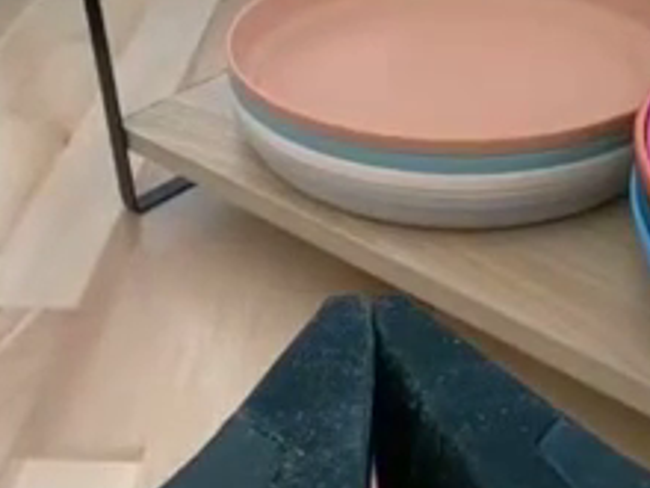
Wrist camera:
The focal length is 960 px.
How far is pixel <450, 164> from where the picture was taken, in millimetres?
321 mm.

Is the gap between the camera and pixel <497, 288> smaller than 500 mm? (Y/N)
Y.

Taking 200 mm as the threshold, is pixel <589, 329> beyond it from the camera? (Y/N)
Y.

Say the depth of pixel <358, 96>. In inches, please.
15.3 in.

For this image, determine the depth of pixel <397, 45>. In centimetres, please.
42.2 cm.

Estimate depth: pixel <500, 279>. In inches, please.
12.6 in.

